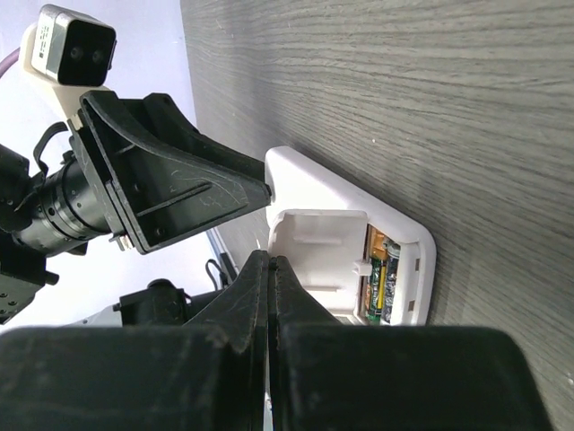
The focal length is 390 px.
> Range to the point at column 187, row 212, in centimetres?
23.5 centimetres
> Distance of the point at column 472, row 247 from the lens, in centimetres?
11.8 centimetres
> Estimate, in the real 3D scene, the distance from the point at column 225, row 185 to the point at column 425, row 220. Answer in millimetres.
123 millimetres
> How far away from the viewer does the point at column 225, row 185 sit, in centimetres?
22.5 centimetres
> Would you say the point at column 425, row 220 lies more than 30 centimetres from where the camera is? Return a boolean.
false
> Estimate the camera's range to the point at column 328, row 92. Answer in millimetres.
185 millimetres
